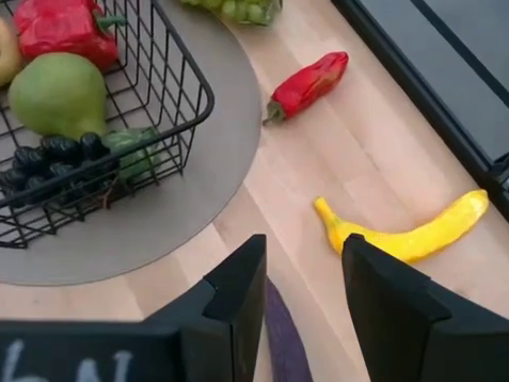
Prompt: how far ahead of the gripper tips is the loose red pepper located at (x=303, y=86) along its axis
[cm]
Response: 31 cm

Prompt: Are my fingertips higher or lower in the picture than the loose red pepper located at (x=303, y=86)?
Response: Lower

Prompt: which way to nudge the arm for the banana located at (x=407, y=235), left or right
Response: Right

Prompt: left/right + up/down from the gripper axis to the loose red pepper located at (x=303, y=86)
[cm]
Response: 2 cm to the right; 3 cm up

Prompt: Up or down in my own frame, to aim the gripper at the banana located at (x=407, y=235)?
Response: Down

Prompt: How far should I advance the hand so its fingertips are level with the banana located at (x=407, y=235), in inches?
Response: 8 in

